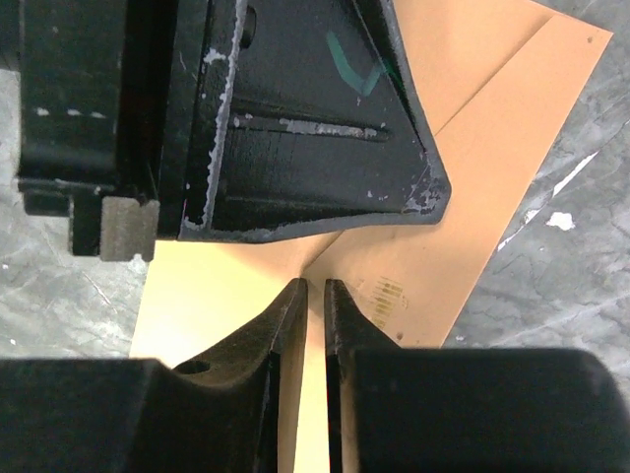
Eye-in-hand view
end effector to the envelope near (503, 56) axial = 1.4 in
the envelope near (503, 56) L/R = Right
